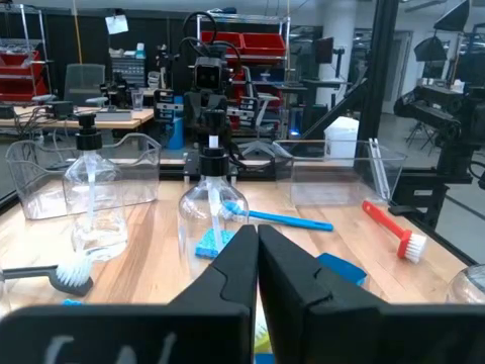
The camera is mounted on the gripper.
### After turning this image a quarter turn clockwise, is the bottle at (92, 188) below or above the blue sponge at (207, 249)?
Above

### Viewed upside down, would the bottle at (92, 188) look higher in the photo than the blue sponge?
No

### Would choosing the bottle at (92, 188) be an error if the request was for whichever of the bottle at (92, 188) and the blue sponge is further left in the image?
No

